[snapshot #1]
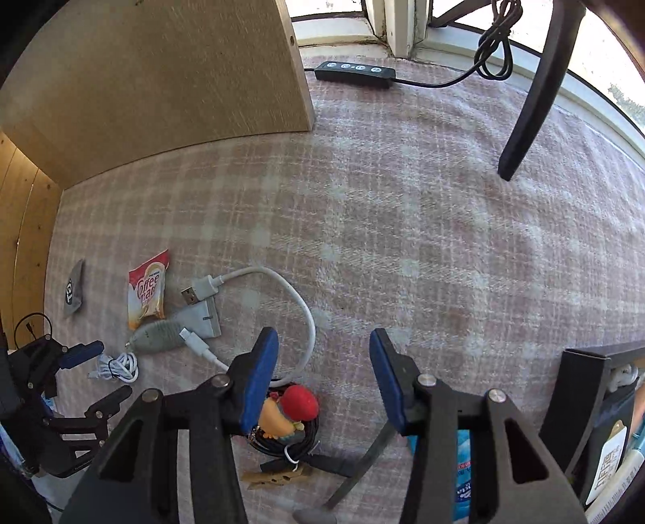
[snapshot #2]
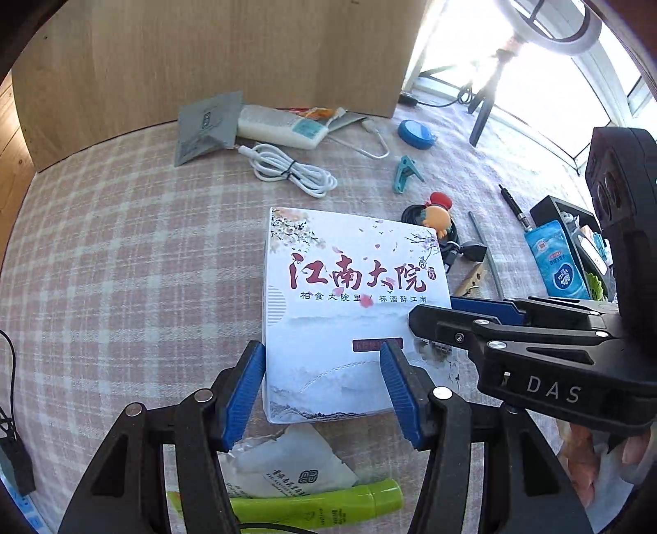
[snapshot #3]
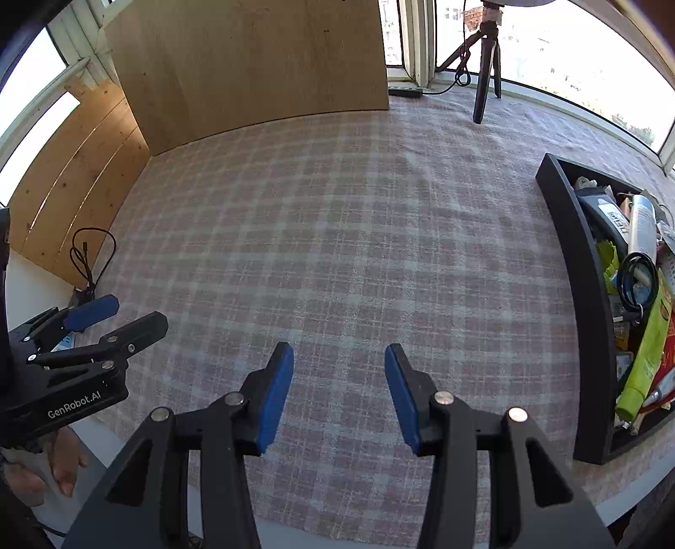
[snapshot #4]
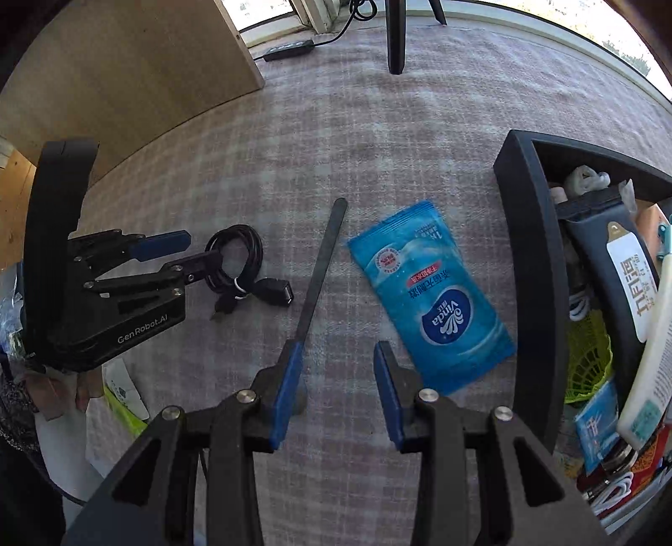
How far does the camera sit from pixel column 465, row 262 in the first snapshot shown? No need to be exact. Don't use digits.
thirteen centimetres

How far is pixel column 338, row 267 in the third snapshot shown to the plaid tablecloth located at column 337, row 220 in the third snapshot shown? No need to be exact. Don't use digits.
six centimetres

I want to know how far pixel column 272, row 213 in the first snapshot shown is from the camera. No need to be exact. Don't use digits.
sixteen centimetres

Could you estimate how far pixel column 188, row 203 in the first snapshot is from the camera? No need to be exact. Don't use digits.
eighteen centimetres

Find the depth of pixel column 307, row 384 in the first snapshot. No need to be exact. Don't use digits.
fourteen centimetres

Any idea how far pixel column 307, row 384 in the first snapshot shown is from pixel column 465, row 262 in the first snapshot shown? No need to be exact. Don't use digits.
twelve centimetres

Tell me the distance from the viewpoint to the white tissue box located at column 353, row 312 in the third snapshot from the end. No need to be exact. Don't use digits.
thirteen centimetres

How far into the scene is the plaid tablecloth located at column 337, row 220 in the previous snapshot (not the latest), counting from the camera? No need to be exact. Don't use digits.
twenty-eight centimetres

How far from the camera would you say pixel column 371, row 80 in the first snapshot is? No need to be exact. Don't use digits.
fifteen centimetres

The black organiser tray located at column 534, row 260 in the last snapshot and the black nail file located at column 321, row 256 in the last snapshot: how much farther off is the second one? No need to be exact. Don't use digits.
six centimetres

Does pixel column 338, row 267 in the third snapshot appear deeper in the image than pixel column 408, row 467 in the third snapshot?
yes

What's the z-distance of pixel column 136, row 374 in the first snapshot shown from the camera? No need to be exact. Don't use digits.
seventeen centimetres

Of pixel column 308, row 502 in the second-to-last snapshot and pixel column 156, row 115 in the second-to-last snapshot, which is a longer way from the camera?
pixel column 156, row 115 in the second-to-last snapshot

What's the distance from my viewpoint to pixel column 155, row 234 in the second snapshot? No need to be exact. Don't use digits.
seventeen centimetres

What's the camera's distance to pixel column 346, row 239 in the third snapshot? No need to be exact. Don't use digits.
twenty-seven centimetres

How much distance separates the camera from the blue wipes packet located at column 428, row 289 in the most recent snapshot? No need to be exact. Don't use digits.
sixteen centimetres

